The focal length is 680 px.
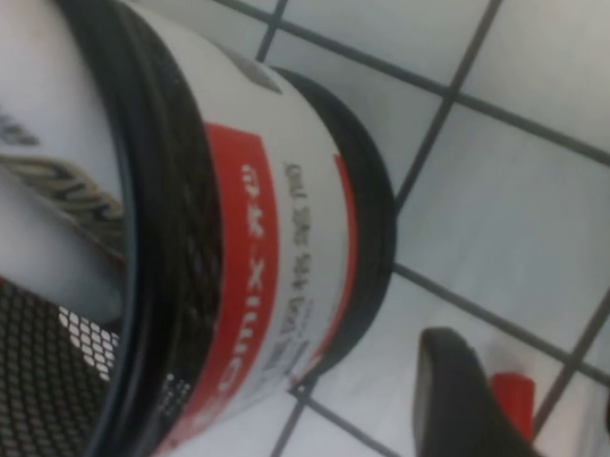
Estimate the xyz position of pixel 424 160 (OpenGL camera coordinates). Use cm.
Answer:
(3.0, 1.7, -17.2)

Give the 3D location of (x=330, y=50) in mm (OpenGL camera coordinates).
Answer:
(7, 47, -182)

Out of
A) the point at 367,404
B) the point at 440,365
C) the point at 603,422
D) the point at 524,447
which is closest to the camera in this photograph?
the point at 524,447

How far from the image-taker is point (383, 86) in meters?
0.177

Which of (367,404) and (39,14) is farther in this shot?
(367,404)

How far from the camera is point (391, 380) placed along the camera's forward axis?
0.175 m

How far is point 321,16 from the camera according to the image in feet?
0.603

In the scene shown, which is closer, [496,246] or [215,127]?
[215,127]

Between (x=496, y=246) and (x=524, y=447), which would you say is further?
(x=496, y=246)

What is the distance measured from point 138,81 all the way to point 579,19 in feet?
0.379

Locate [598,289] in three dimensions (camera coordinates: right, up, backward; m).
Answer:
(0.065, -0.014, -0.156)

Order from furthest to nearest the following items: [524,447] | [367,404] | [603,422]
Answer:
[367,404], [603,422], [524,447]

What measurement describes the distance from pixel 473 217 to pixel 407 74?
1.55 inches

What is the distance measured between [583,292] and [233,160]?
3.70 inches

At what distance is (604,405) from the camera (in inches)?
6.08

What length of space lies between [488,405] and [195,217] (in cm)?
4.5

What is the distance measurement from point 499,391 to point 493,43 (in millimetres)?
81

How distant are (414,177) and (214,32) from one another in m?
0.073

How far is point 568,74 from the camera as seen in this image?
15.9 cm

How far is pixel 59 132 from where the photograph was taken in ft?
0.270

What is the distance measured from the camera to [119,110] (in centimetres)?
8.1

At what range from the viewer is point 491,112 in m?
0.166

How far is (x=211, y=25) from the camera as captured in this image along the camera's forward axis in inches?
7.81
